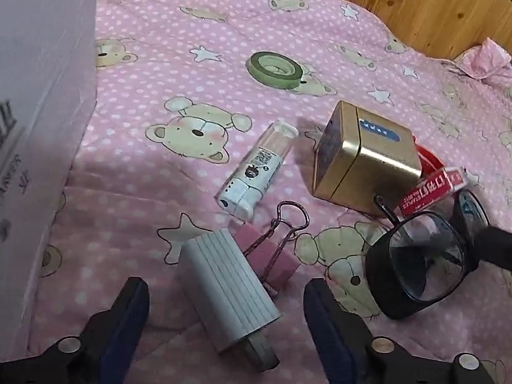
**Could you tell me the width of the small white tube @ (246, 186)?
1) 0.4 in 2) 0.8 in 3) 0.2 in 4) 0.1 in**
2) 0.8 in

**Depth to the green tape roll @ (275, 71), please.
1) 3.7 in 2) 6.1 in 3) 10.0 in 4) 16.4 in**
3) 10.0 in

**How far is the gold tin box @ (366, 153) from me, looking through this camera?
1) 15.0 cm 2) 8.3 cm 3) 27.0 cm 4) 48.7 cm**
1) 15.0 cm

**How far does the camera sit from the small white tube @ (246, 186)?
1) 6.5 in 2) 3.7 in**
1) 6.5 in

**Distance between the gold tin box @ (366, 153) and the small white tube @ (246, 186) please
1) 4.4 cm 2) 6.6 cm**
2) 6.6 cm

